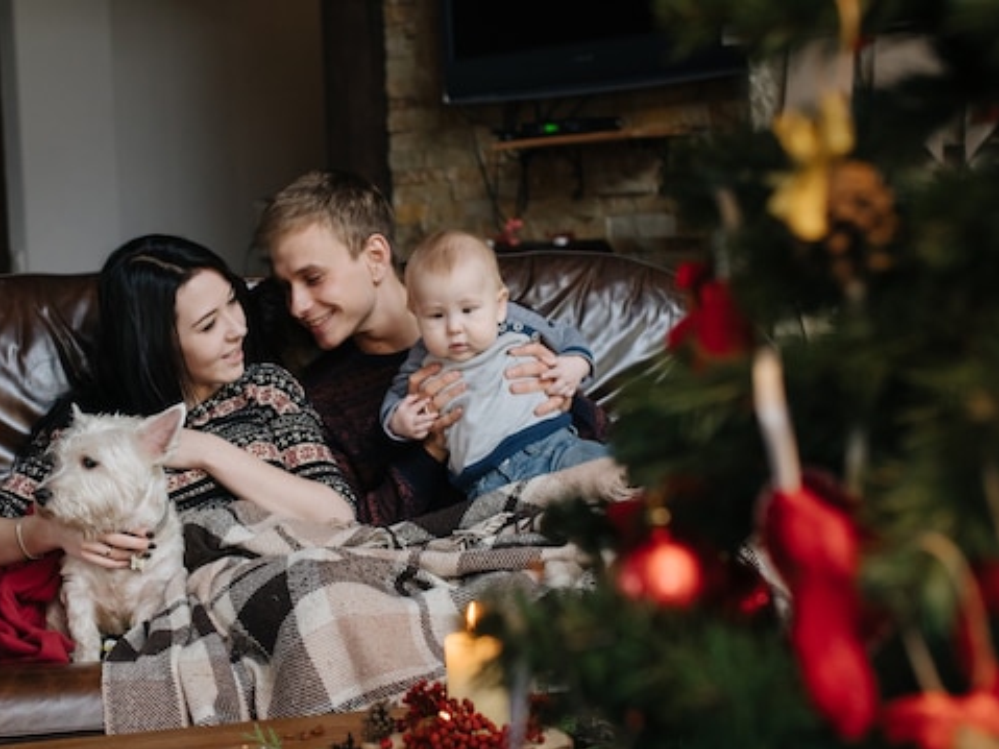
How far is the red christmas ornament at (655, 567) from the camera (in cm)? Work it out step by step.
Edges: (618, 575), (703, 575)
True size ≈ 3.9 cm
Apparent size = 703 - 618 = 85 px
Focal length ≈ 1530 px
Distance from the camera = focal length × true size / apparent size = 1530 × 3.9 / 85 = 70.2 cm
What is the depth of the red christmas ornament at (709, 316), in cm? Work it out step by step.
Edges: (703, 262), (703, 360)
True size ≈ 4.5 cm
Apparent size = 360 - 262 = 98 px
Distance from the camera = focal length × true size / apparent size = 1530 × 4.5 / 98 = 70.3 cm
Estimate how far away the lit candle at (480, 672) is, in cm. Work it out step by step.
Edges: (478, 602), (496, 726)
True size ≈ 12.9 cm
Apparent size = √((496 - 478)² + (726 - 602)²) = 125 px
Distance from the camera = focal length × true size / apparent size = 1530 × 12.9 / 125 = 157.9 cm
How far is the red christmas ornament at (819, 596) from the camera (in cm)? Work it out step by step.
Edges: (798, 488), (864, 735)
True size ≈ 9.9 cm
Apparent size = √((864 - 798)² + (735 - 488)²) = 256 px
Distance from the camera = focal length × true size / apparent size = 1530 × 9.9 / 256 = 59.2 cm
